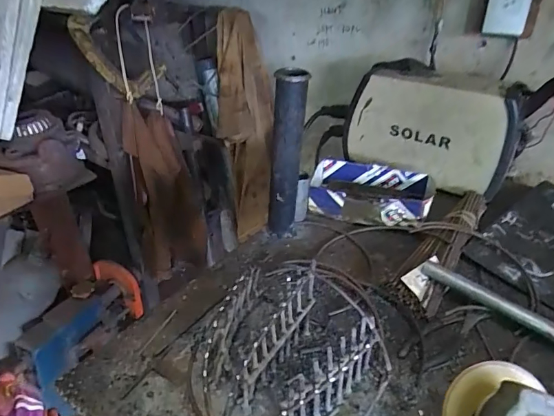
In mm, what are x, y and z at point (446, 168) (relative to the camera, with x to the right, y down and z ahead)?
(352, -82, 844)

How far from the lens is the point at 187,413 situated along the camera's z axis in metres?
0.47

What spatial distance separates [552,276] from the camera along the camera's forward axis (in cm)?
66.0

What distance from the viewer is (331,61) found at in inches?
44.59

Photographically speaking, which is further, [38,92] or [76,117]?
[38,92]

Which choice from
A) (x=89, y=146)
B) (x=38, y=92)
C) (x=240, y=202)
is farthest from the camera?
(x=38, y=92)

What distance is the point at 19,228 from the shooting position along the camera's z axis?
134.4 cm

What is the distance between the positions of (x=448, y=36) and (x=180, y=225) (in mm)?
861

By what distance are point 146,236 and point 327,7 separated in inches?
32.83

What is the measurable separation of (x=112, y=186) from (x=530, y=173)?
121.4 cm

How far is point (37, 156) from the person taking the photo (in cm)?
108.5

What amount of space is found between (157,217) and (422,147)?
30.03 inches

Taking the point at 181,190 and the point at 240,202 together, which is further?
the point at 240,202

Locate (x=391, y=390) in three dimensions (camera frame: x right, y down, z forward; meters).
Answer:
(0.143, 0.227, 0.508)

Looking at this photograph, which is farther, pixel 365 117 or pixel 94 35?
pixel 94 35

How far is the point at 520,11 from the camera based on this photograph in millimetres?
801

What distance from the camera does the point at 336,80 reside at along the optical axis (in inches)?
45.08

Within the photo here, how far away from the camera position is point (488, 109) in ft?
2.44

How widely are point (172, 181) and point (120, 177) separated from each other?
11.14 inches

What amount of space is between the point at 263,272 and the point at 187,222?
0.60 meters

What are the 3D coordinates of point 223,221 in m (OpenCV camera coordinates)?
(-0.212, 0.053, 1.607)

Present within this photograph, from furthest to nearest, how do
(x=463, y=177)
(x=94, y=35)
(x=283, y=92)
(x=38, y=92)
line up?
1. (x=38, y=92)
2. (x=94, y=35)
3. (x=463, y=177)
4. (x=283, y=92)

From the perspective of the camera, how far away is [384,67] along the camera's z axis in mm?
860
